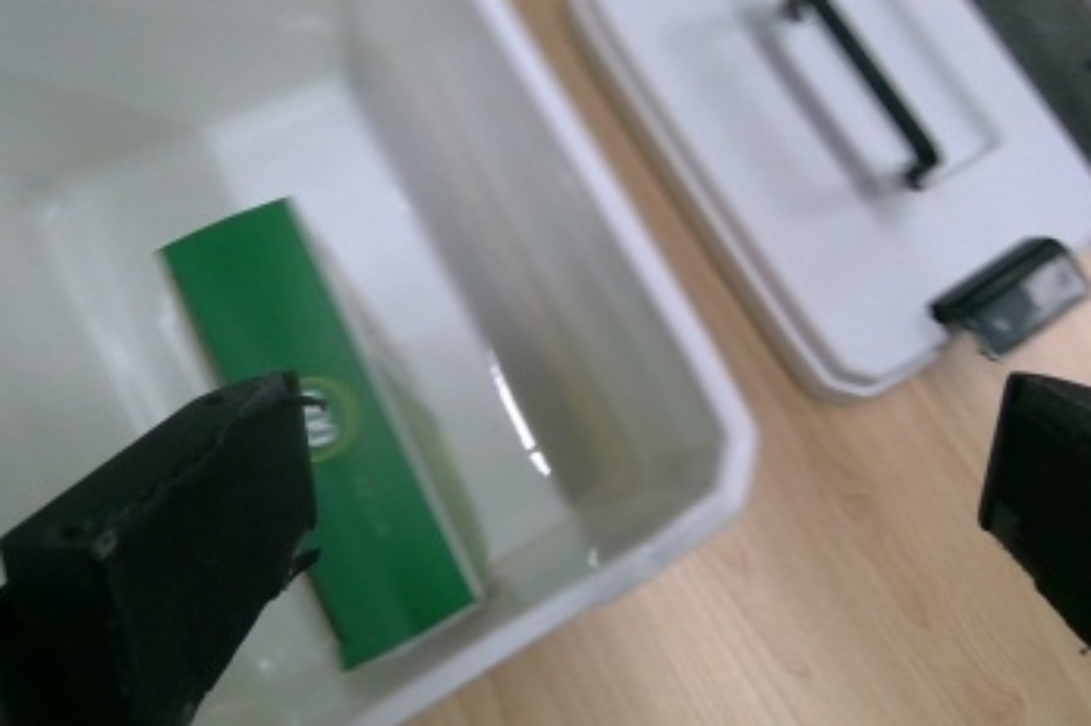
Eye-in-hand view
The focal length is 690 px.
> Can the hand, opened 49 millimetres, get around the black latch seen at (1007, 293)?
Yes
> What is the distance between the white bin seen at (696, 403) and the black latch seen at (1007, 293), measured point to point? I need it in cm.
Around 19.8 centimetres
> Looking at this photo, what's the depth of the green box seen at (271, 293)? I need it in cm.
Around 13.7 centimetres
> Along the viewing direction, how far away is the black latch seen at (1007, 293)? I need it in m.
Around 0.290 metres
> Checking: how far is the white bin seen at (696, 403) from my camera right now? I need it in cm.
Around 16.9 centimetres
